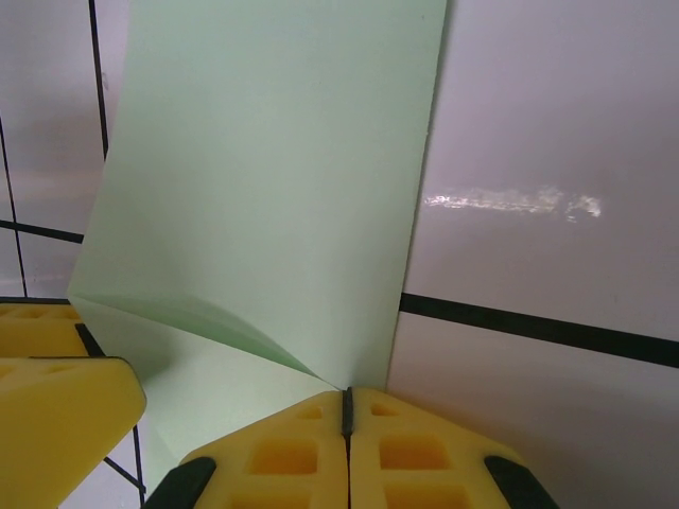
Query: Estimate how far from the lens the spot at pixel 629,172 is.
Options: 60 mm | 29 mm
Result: 60 mm
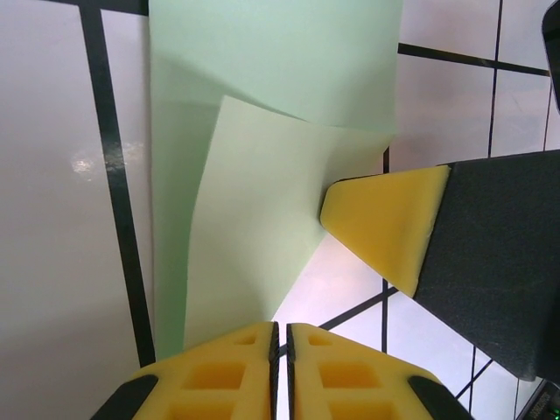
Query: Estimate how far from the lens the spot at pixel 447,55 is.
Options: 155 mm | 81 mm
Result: 155 mm
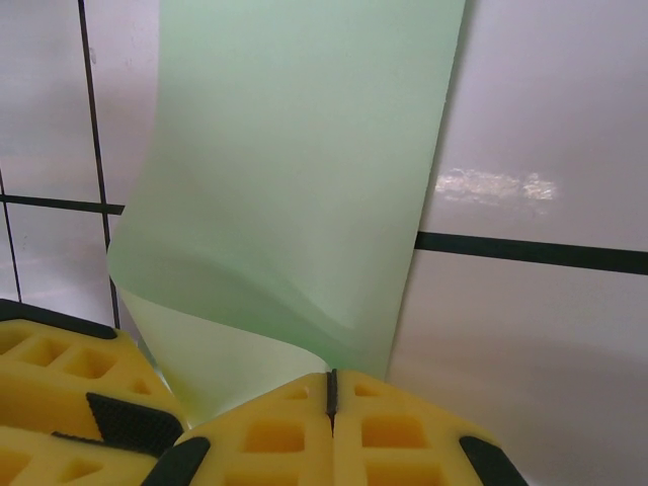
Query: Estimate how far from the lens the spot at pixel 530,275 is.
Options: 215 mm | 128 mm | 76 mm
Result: 76 mm
